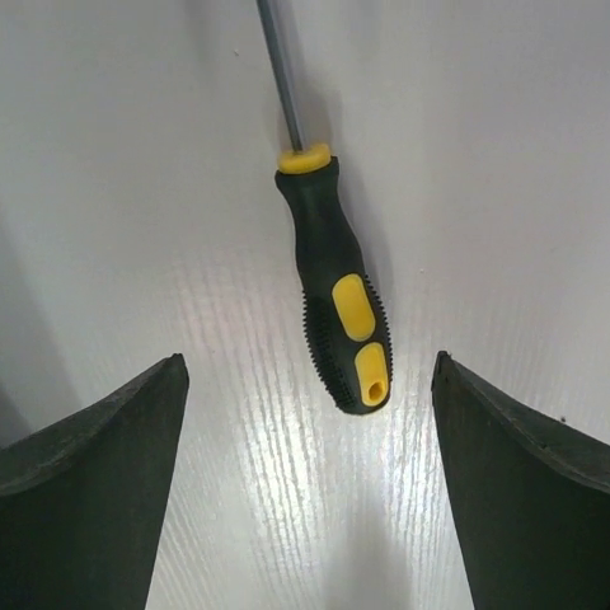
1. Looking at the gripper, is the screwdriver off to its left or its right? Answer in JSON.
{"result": "right"}
